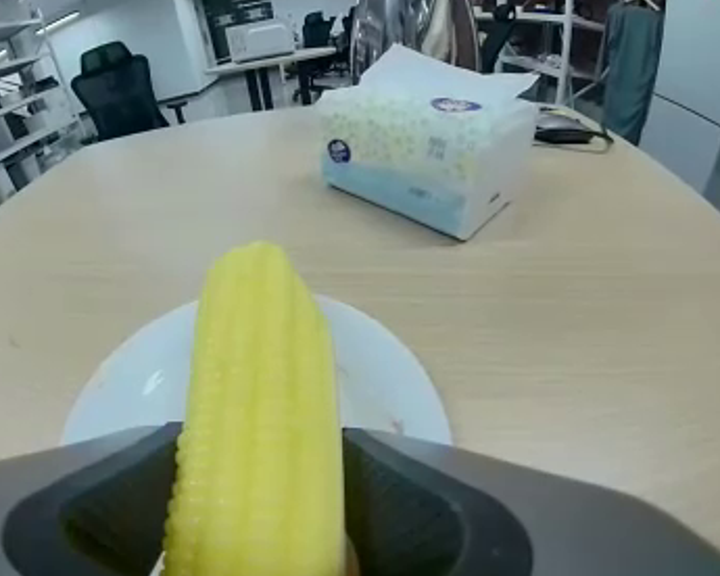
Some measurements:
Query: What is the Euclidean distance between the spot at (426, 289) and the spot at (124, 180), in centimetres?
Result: 38.5
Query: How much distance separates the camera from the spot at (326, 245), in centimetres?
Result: 20.7
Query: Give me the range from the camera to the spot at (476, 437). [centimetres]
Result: 12.0
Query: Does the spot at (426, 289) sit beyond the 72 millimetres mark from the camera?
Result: Yes.
